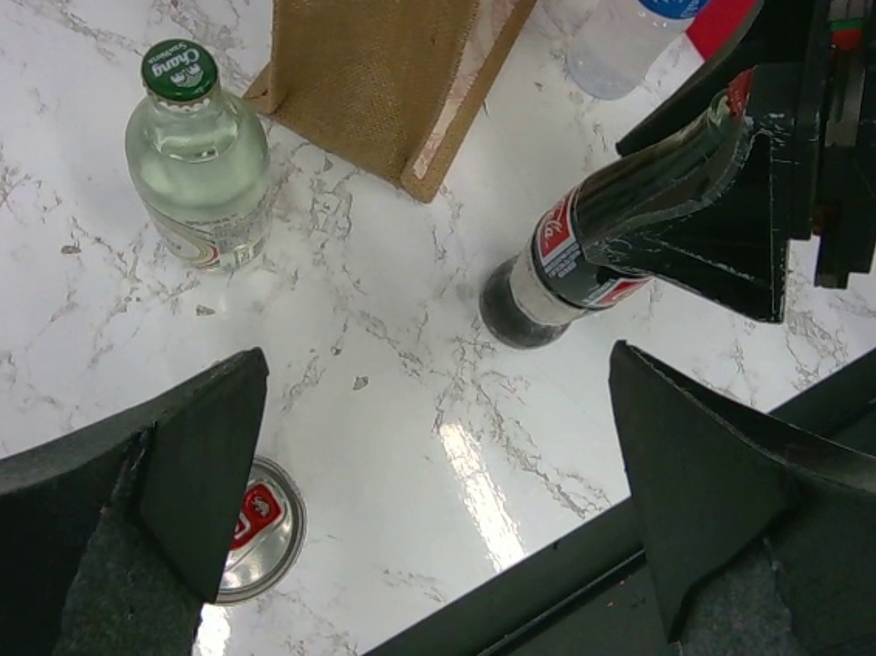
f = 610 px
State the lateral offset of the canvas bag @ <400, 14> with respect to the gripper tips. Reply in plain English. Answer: The TCP must translate sideways to align with the canvas bag @ <400, 14>, by 1.9 cm to the left.
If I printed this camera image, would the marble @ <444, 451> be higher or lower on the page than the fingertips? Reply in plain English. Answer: The marble @ <444, 451> is lower in the camera image.
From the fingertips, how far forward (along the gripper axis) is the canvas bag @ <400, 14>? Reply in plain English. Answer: For the fingertips to be even with the canvas bag @ <400, 14>, the arm must advance 22.1 cm.
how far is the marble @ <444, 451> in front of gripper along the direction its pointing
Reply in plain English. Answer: Depth-wise, along the approach, the marble @ <444, 451> lies in front of the fingers by 8.1 cm.
